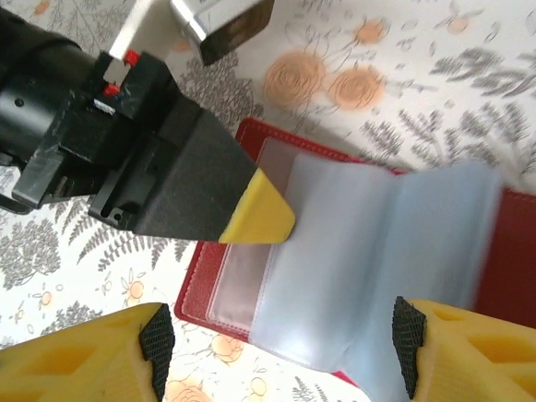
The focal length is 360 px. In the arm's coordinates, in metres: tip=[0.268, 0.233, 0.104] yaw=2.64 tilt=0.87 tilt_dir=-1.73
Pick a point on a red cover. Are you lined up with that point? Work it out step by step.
Red cover: at (518, 290)
Where the gripper would land if it went straight down: (346, 315)
Error right in the image ≈ 0.071 m
Error up in the image ≈ 0.008 m
Image right, in the arm's axes = (cos(yaw), sin(yaw)) = (cos(2.64), sin(2.64)) = (-0.877, 0.481)
Image up, in the arm's axes = (-sin(yaw), cos(yaw)) = (-0.481, -0.877)
Move = error right × image right + error up × image up = 0.071 × (-0.877, 0.481) + 0.008 × (-0.481, -0.877) = (-0.066, 0.027) m
Goal = tip + move = (0.268, 0.233) + (-0.066, 0.027) = (0.202, 0.260) m
Length of the move = √((-0.066)² + 0.027²) = 0.071 m
Lined up (within 0.02 m)? 0.071 ≥ 0.02, so no
